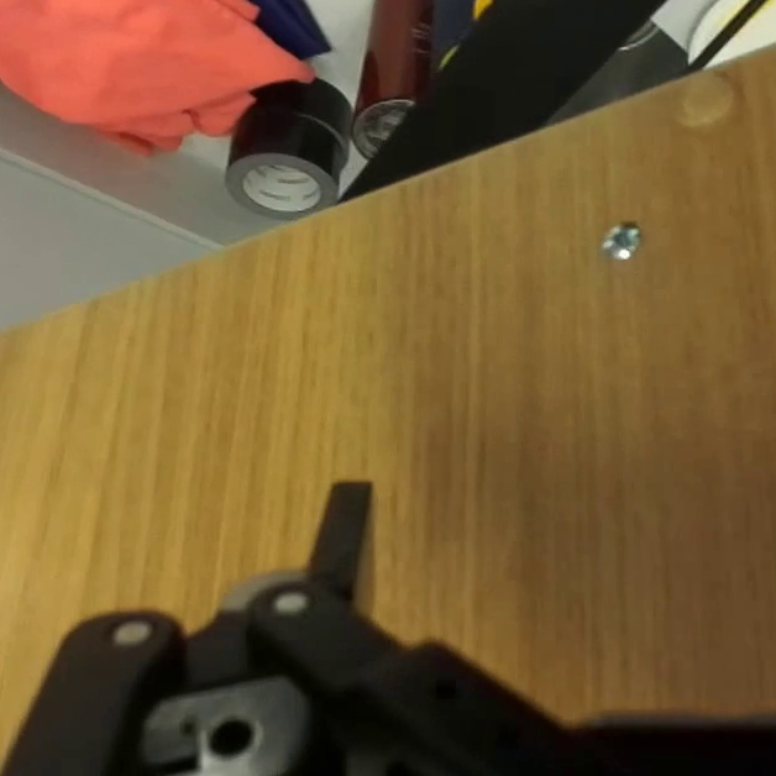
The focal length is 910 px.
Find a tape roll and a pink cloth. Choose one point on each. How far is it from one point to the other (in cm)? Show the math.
Tape roll: pixel (291, 135), depth: about 89.3 cm
Pink cloth: pixel (109, 30), depth: about 78.7 cm
Difference in the image plane: about 15.2 cm
Depth difference = 89.3 - 78.7 = 10.6 cm
Distance = sqrt(difference in the image plane^2 + depth difference^2) = sqrt(15.2^2 + 10.6^2) = 18.5 cm
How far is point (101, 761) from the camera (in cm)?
8.8
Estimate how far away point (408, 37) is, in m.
0.771
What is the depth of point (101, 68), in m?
0.819
